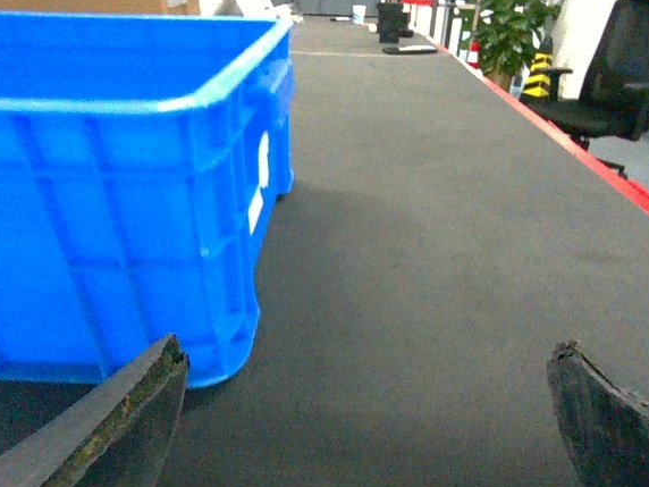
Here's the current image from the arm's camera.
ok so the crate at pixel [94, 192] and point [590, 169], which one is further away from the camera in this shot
point [590, 169]

